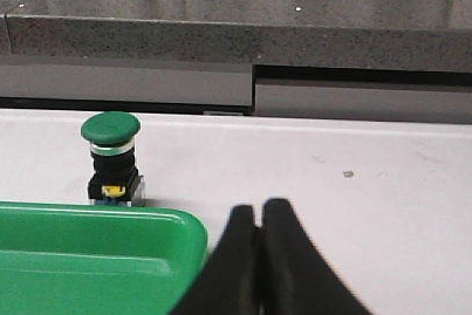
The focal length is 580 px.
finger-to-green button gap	28.4 centimetres
